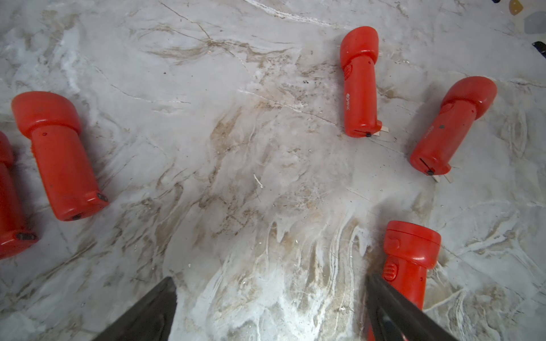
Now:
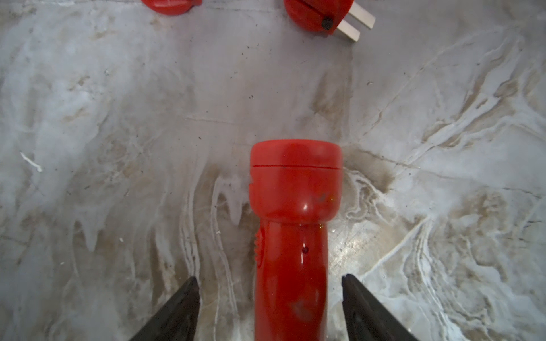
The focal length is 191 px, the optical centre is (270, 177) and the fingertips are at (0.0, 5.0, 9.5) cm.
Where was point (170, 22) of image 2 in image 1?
[347, 138]
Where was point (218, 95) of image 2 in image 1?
[364, 183]
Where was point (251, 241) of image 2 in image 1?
[368, 268]
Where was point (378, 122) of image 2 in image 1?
[444, 227]
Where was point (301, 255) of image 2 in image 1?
[418, 281]
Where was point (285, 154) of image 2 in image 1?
[416, 230]
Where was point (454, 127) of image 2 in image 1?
[482, 244]
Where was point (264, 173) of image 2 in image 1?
[402, 235]
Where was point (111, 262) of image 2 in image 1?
[288, 252]
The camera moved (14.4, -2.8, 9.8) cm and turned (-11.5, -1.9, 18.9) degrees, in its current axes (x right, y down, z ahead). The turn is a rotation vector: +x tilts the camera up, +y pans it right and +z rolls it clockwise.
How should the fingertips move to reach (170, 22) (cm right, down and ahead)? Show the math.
Same point in image 1: (347, 138)
Lens distortion: small
Corrected for the turn = (347, 138) rotated by (11.5, 1.9, -18.9) degrees = (336, 69)
Parallax in x = 336 - 170 = 166 px
Pixels from centre = 336 - 270 = 66 px
Depth = (focal length * move right - pixels from centre * move ahead) / parallax = (191 * 14.4 - 66 * 9.8) / 166 = (2750.4 - 646.8) / 166 = 2103.6 / 166 = 12.7 cm
Right of the camera ≈ -6.6 cm
Down from the camera ≈ -9.6 cm
Offset = (right, down, depth) - fingertips = (-6.6, -9.6, 12.7) - (0.0, 5.0, 9.5) = (-6.6, -14.6, 3.2) cm
Between the fingers? no
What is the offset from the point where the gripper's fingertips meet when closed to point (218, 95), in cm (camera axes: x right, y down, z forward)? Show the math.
Same point in image 1: (364, 183)
Lens distortion: small
Corrected for the turn = (364, 183) rotated by (11.5, 1.9, -18.9) degrees = (365, 111)
Parallax in x = 365 - 218 = 147 px
Pixels from centre = 365 - 270 = 95 px
Depth = (focal length * move right - pixels from centre * move ahead) / parallax = (191 * 14.4 - 95 * 9.8) / 147 = (2750.4 - 931) / 147 = 1819.4 / 147 = 12.4 cm
Right of the camera ≈ -3.3 cm
Down from the camera ≈ -5.0 cm
Offset = (right, down, depth) - fingertips = (-3.3, -5.0, 12.4) - (0.0, 5.0, 9.5) = (-3.3, -10.0, 2.9) cm
Between the fingers? no
